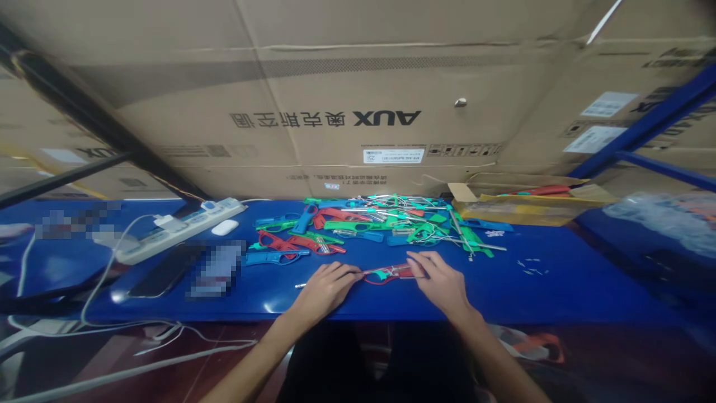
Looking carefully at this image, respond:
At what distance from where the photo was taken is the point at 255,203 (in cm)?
58.6

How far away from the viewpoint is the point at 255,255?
432mm

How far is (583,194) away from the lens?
48.1 cm

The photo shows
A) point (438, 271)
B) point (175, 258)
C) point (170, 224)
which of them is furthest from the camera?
point (170, 224)

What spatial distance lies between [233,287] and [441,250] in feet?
1.76

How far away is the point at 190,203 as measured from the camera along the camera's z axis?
577mm

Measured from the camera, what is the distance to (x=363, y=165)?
47.1 cm

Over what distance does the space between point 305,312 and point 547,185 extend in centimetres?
70.7

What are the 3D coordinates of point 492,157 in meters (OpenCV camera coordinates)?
(0.326, -0.147, 0.455)

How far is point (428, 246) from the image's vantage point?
17.40 inches

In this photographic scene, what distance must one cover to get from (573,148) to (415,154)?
380mm

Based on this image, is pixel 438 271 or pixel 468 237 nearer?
pixel 438 271

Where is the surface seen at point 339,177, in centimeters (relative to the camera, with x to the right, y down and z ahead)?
(-7.1, -9.1, 51.2)

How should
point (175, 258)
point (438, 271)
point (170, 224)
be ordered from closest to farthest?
1. point (438, 271)
2. point (175, 258)
3. point (170, 224)

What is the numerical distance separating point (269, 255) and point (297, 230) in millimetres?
97

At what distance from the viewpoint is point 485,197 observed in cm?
43.0

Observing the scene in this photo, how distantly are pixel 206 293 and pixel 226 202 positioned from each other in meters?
0.33

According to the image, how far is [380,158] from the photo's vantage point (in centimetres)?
44.4

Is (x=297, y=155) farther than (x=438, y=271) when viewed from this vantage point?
Yes

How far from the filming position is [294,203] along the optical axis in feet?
1.91

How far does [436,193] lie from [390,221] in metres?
0.20

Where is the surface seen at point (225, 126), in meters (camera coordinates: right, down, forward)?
(-0.298, -0.215, 0.387)

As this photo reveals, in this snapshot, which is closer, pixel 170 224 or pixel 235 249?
pixel 235 249
